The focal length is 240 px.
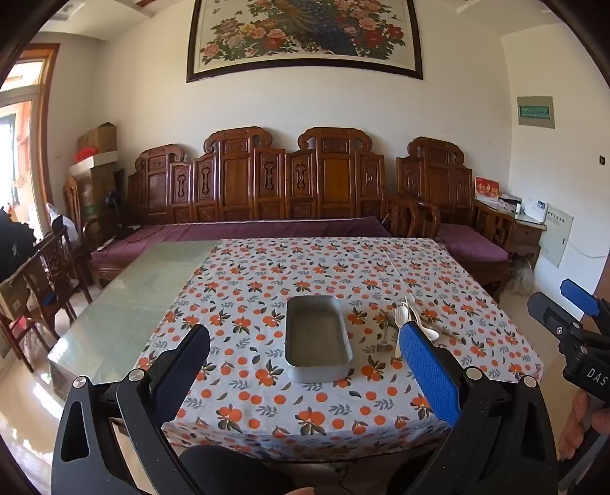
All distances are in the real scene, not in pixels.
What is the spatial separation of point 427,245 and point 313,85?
4.359 ft

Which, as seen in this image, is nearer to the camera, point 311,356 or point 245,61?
point 311,356

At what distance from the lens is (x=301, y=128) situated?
4.857 ft

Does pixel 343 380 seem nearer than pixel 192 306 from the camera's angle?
Yes

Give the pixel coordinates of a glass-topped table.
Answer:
(126,305)

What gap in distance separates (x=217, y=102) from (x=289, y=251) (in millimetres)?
1368

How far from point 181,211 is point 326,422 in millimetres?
1752

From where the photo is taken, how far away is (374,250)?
2.926 feet

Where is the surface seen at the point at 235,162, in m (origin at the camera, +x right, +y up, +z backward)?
(-0.493, 0.693, -1.528)

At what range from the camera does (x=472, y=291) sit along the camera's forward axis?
620 mm

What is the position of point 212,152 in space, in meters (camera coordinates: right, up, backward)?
(-0.679, 0.789, -1.505)

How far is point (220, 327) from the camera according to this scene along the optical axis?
1.718 feet

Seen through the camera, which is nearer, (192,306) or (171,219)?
(192,306)

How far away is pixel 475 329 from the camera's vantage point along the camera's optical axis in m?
0.474

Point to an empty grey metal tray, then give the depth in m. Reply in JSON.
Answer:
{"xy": [318, 339], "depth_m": 0.494}

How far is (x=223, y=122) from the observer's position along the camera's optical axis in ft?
4.757

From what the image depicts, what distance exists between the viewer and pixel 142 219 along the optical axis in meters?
1.628

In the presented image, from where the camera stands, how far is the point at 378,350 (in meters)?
0.458

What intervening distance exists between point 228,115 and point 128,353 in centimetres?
164.3
